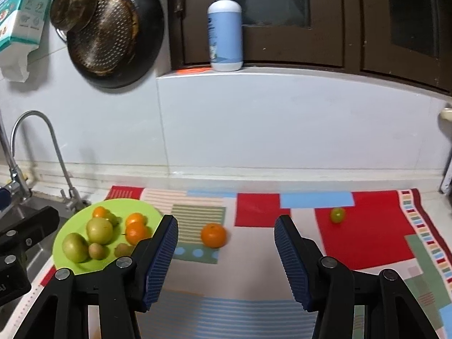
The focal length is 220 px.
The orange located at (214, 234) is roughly 1.6 inches across.
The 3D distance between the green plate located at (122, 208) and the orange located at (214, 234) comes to 8.1 inches.
